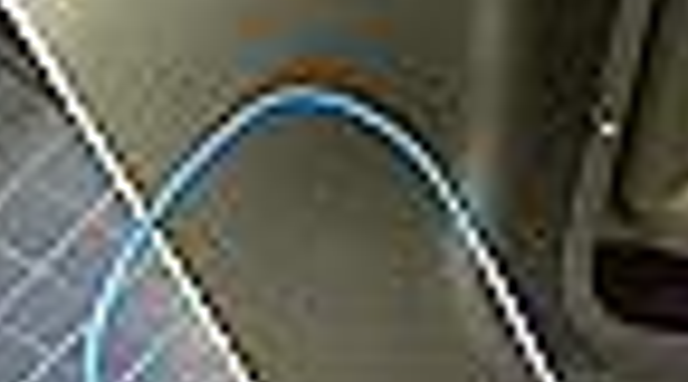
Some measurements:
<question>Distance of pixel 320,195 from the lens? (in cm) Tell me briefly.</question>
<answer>I'd say 28cm.</answer>
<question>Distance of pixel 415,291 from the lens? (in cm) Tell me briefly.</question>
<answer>I'd say 30cm.</answer>
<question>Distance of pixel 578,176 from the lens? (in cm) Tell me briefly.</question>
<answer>I'd say 27cm.</answer>
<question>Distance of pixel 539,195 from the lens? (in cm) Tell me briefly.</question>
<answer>I'd say 28cm.</answer>
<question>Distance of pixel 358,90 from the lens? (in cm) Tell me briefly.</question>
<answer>I'd say 28cm.</answer>
